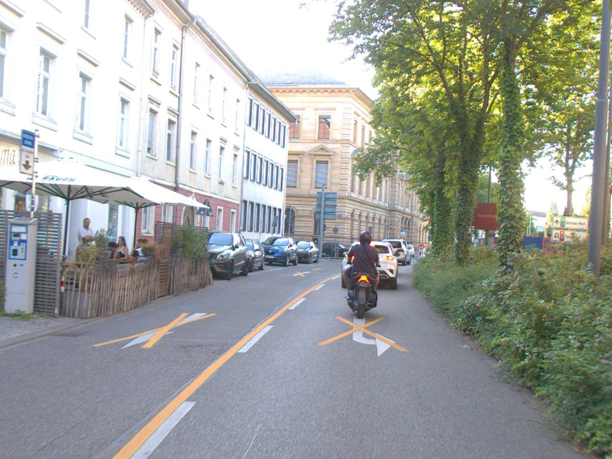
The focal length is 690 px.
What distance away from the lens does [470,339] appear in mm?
10914

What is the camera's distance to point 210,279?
73.6ft

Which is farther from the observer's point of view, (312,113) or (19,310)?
(312,113)

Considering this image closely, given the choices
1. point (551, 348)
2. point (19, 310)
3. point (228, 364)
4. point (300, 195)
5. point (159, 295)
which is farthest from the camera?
point (300, 195)

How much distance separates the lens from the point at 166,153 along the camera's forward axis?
3203cm

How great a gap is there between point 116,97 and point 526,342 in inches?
843

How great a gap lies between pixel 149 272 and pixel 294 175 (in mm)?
57003

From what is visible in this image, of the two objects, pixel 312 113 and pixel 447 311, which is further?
pixel 312 113

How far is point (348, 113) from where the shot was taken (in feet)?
233

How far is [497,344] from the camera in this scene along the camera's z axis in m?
9.19

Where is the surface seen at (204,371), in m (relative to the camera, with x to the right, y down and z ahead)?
(-1.17, 1.56, 7.93)

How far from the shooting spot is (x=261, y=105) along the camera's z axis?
50788 mm

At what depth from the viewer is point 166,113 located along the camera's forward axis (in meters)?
31.9

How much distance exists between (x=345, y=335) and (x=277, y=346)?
1533 mm

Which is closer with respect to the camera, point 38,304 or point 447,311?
point 38,304

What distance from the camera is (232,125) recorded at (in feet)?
143

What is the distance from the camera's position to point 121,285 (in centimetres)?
1421

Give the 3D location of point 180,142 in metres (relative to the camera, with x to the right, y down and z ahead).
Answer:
(-6.10, -4.03, 33.47)

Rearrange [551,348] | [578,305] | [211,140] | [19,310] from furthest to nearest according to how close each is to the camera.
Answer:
[211,140] > [19,310] > [578,305] > [551,348]

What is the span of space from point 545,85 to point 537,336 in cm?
1193

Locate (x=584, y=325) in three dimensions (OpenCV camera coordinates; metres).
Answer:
(2.72, 0.90, 6.72)

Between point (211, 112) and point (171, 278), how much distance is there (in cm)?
2206

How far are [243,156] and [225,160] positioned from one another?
171 inches
